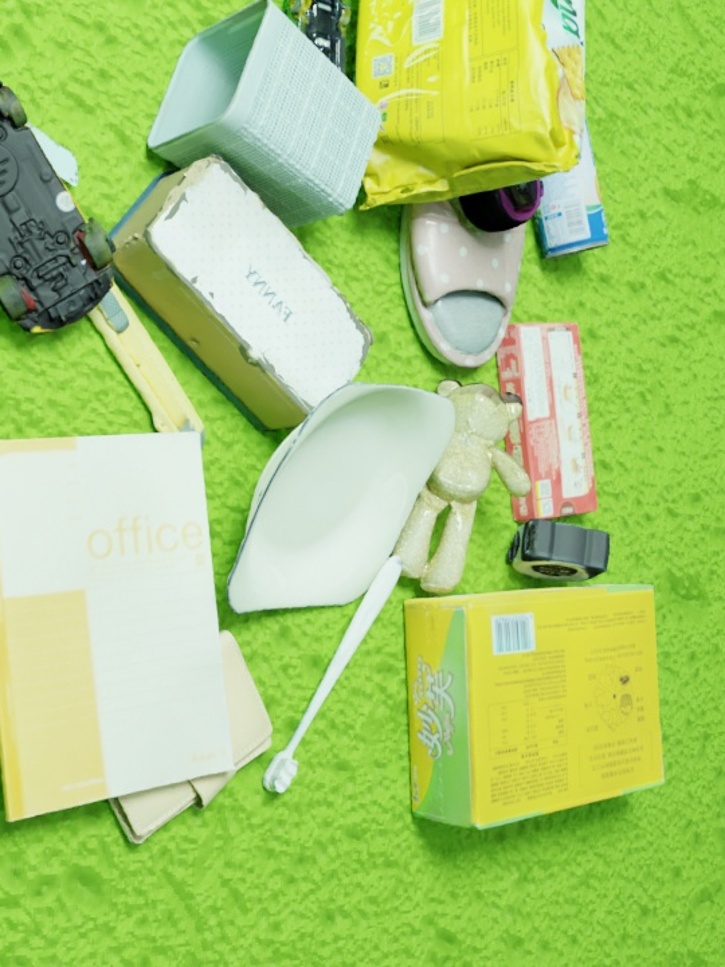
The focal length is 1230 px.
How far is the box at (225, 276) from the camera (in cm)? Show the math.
Opposite edges: (144, 191), (333, 392)
Real size ≈ 17.1 cm
Size in pixels = sqrt((333 - 144)^2 + (392 - 191)^2) = 276 px
Depth = focal length * real size / size in pixels = 1230 * 17.1 / 276 = 76.2 cm
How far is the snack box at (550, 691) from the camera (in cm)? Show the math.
Opposite edges: (407, 706), (659, 706)
Real size ≈ 18.6 cm
Size in pixels = 659 - 407 = 252 px
Depth = focal length * real size / size in pixels = 1230 * 18.6 / 252 = 90.8 cm
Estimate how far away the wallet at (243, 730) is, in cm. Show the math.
Opposite edges: (245, 661), (128, 840)
Real size ≈ 12.9 cm
Size in pixels = sqrt((245 - 128)^2 + (840 - 661)^2) = 214 px
Depth = focal length * real size / size in pixels = 1230 * 12.9 / 214 = 74.1 cm
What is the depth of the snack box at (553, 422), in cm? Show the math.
Opposite edges: (534, 323), (555, 518)
Real size ≈ 15.4 cm
Size in pixels = sqrt((555 - 534)^2 + (518 - 323)^2) = 196 px
Depth = focal length * real size / size in pixels = 1230 * 15.4 / 196 = 96.6 cm
